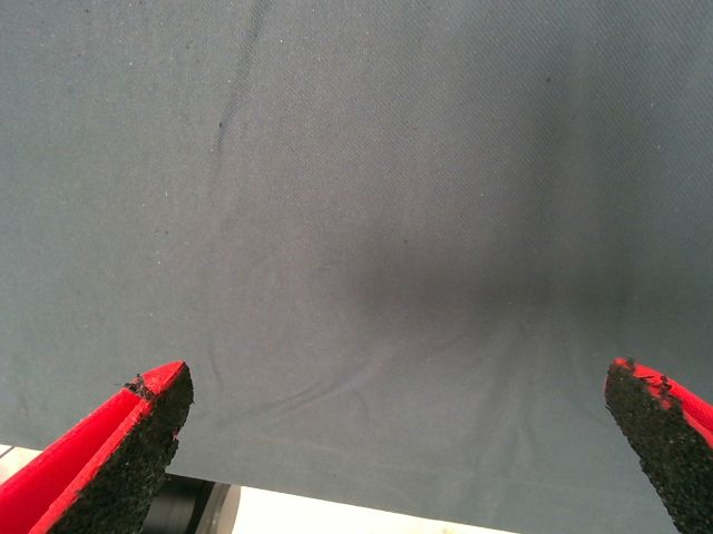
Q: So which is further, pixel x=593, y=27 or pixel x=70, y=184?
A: pixel x=70, y=184
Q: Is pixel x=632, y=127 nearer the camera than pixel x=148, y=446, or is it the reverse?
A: pixel x=148, y=446
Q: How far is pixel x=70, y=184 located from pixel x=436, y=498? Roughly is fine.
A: ~262 millimetres
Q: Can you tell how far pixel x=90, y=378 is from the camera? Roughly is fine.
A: ~241 millimetres
